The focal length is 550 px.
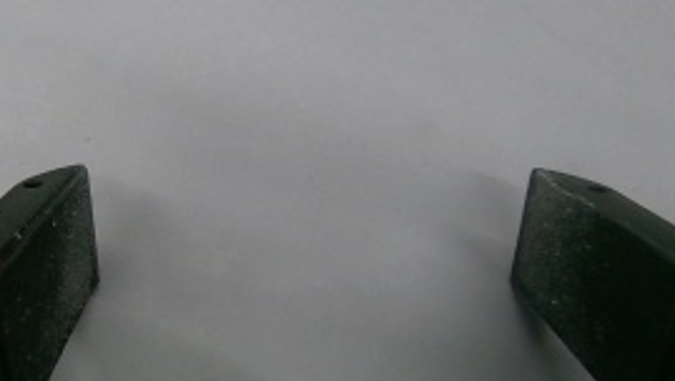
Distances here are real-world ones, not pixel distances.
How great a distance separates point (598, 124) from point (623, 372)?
0.075 metres

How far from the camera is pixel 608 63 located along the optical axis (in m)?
0.144

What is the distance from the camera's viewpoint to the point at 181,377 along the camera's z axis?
9.9 centimetres

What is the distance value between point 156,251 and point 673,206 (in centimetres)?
11.2

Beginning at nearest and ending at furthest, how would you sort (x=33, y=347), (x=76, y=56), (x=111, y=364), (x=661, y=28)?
(x=33, y=347), (x=111, y=364), (x=76, y=56), (x=661, y=28)

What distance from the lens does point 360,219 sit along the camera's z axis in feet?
0.385

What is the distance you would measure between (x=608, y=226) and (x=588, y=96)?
0.227 feet

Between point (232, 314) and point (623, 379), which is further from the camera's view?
point (232, 314)

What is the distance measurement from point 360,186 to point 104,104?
6.0 cm

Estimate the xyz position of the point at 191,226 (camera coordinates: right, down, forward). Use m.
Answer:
(-0.030, 0.008, 0.111)

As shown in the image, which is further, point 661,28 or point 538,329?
point 661,28

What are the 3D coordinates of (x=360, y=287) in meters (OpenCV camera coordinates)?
(0.004, 0.019, 0.112)

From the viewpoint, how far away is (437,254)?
0.384 ft

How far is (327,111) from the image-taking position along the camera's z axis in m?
0.126

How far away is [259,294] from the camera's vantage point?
107 mm

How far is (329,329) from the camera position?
0.351 feet

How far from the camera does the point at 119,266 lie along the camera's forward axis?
0.344ft

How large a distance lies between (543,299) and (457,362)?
0.025 metres

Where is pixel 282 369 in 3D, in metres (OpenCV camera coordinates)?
(-0.011, 0.034, 0.103)

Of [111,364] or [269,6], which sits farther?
[269,6]

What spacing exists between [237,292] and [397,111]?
0.056 m

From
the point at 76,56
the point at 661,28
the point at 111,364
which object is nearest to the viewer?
the point at 111,364

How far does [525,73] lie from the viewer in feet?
0.455
